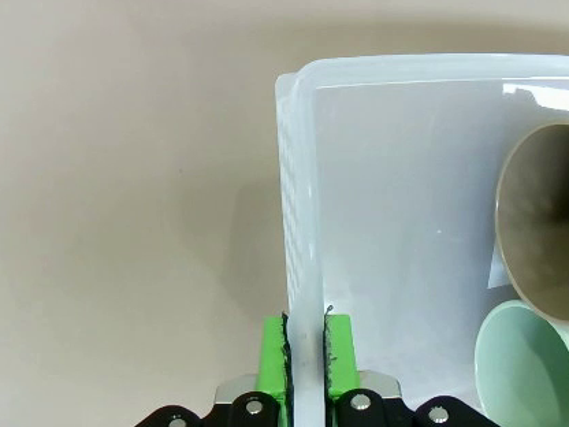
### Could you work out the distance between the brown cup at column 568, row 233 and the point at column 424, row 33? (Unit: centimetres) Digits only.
12.0

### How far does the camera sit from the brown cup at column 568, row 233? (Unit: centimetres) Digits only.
20.6

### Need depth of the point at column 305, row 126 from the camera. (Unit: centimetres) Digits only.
15.5

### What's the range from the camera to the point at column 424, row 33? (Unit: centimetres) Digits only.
23.1

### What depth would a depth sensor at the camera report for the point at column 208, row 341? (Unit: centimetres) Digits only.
29.6

